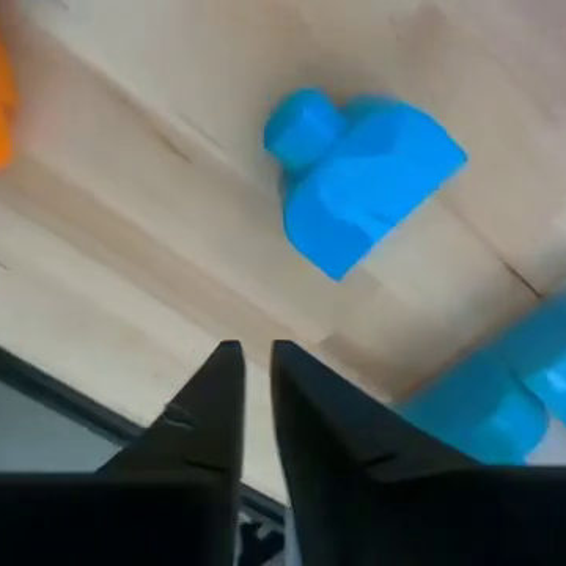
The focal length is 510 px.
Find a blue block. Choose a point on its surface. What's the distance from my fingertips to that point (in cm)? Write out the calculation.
Where the fingertips would meet: at (268, 366), depth ≈ 10.9 cm
Blue block: at (368, 156), depth ≈ 17.2 cm
Forward = object depth - fingertip depth = 17.2 - 10.9 = 6.3 cm
Right of the fingertips ≈ 4.0 cm
Down from the fingertips ≈ -6.0 cm
Straight-line distance = sqrt(forward^2 + right^2 + down^2) = sqrt(6.3^2 + 4.0^2 + (-6.0)^2) = 9.6 cm
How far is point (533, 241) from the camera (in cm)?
21.7
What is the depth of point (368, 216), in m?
0.18
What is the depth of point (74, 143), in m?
0.20
